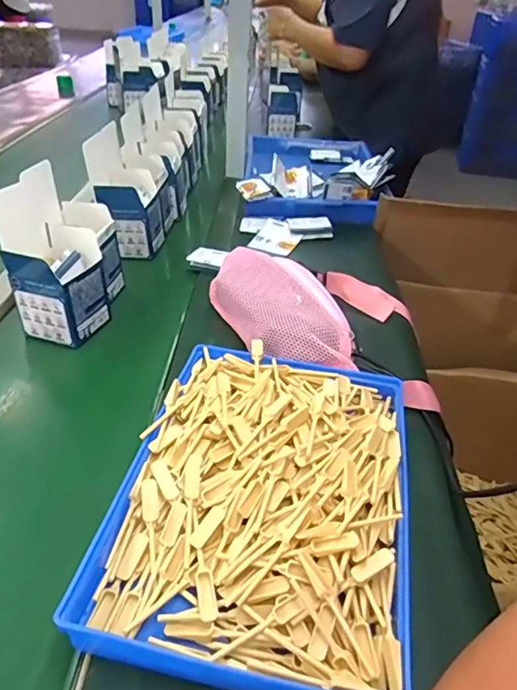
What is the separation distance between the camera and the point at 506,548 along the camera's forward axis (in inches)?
34.12

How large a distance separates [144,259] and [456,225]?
555 mm

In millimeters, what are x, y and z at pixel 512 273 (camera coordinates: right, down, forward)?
(489, -138, 984)

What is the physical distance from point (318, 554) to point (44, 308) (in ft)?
1.448

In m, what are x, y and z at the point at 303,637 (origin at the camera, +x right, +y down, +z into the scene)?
(0.031, 0.204, 0.355)

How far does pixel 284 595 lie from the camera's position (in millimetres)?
372

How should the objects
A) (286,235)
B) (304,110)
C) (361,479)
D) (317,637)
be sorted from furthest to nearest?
(304,110), (286,235), (361,479), (317,637)

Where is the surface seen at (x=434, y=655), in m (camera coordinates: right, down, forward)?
(0.131, 0.229, 0.377)

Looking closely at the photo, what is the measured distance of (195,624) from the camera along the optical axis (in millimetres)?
360

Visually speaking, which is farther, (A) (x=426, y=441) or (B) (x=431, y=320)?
(B) (x=431, y=320)

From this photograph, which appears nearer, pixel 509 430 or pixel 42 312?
pixel 42 312

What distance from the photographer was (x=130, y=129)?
3.316 ft

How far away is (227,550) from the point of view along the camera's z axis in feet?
1.294

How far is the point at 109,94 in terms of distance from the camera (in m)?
1.672

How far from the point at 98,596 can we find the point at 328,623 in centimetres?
16.7

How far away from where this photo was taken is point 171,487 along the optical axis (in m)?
0.429

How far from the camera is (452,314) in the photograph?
1.068m

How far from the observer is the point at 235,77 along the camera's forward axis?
1.011m

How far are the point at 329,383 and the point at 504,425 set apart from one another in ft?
1.829

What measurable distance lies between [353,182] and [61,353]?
1.926ft

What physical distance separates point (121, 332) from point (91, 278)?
89 mm

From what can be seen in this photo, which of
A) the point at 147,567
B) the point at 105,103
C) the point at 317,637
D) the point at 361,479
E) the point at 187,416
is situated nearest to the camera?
the point at 317,637

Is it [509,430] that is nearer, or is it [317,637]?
[317,637]
